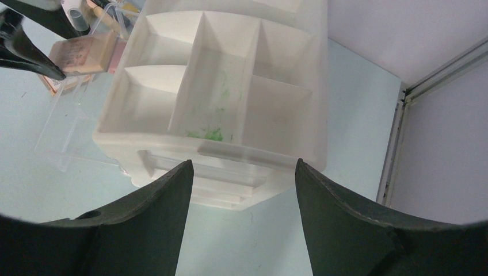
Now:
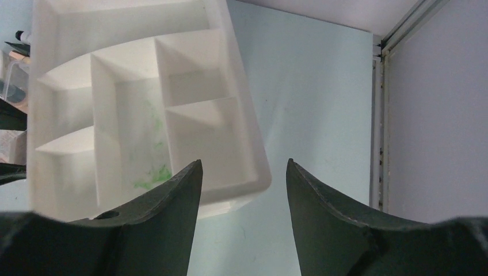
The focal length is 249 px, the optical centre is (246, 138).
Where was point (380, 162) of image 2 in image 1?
[384, 195]
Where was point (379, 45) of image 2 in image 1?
[404, 91]
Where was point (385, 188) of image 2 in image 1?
hidden
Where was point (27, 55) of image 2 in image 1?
[99, 5]
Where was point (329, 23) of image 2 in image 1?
[365, 60]
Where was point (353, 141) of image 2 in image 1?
[365, 166]
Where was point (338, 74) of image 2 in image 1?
[364, 105]
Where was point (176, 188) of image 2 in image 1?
on the gripper
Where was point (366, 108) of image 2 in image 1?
[383, 141]
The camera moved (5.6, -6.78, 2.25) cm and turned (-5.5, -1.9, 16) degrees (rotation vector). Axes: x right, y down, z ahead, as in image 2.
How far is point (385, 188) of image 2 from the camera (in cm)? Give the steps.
Same point in image 1: hidden, so can't triangulate
Estimated depth ~ 48.7 cm
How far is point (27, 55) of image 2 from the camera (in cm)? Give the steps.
Same point in image 1: (99, 5)
Lens distortion: small
With the camera's turn undone = (99, 5) rotated by (5.5, 1.9, -16) degrees = (68, 23)
Shift in x = 68 - 27 = 41 px
Pixels from centre = 68 - 246 = -178 px
Depth = (focal length * move right - pixels from centre * move ahead) / shift = (249 * 5.6 - (-178) * 2.25) / 41 = (1394.4 - (-400.5)) / 41 = 1794.9 / 41 = 43.8 cm
